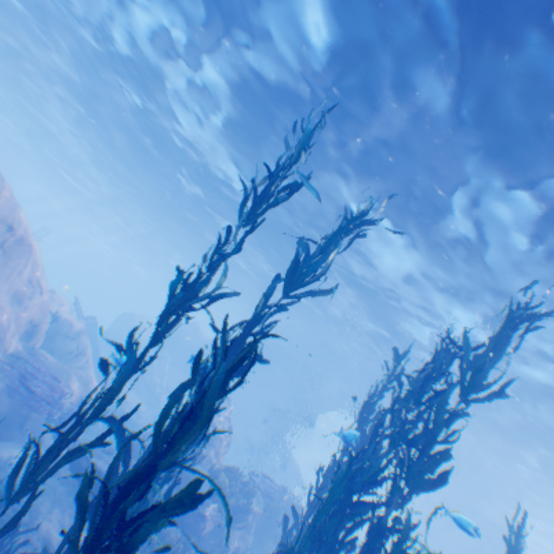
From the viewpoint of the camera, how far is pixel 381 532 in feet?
20.8

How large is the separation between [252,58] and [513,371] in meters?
16.5

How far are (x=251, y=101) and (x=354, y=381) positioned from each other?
23.2m

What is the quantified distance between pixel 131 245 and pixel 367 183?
4168cm

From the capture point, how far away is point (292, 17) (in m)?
11.1

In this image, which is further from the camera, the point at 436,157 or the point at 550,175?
the point at 436,157

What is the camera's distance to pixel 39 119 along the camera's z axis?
1312 inches

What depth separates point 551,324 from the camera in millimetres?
14619

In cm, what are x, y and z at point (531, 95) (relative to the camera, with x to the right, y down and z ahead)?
(539, -385, 883)

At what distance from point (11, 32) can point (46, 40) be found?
11.7ft

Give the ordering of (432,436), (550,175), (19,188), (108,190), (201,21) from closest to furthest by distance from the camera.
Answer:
1. (432,436)
2. (550,175)
3. (201,21)
4. (108,190)
5. (19,188)

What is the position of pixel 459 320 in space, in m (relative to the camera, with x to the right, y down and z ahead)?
(7.74, 1.78, 18.30)

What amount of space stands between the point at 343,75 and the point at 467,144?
377cm

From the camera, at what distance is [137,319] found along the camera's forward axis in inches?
1443

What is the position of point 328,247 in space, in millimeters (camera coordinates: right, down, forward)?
(859, -503, 7118)

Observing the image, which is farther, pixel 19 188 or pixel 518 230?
pixel 19 188

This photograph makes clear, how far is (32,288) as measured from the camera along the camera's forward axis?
15602 millimetres

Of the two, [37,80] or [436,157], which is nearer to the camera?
[436,157]

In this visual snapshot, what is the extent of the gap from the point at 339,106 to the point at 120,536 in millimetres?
11785

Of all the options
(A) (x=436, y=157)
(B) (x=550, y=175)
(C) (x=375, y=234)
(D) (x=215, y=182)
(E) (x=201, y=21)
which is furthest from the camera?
(D) (x=215, y=182)

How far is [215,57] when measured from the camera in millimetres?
14409

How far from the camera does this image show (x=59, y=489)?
1061cm

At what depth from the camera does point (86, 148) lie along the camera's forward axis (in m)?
31.8
